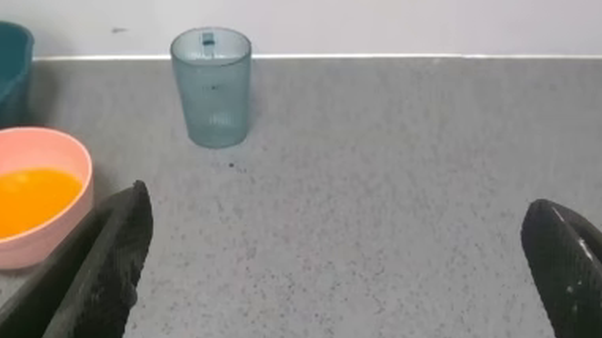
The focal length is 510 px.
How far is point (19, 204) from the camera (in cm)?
48.8
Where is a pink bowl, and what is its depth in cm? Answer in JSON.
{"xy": [3, 150], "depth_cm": 48.6}
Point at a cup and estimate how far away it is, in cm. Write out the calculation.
Position in the image: (210, 51)
Opposite edges: (210, 27), (210, 147)
Span in the image = 147 − 27 = 120 px
True span ≈ 13.1 cm
Distance from the camera = focal length × true span ÷ span in the image = 510 × 13.1 ÷ 120 = 55.7 cm
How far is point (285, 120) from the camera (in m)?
0.63
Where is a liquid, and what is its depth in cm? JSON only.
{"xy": [21, 198], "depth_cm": 49.1}
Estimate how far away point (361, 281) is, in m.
0.47
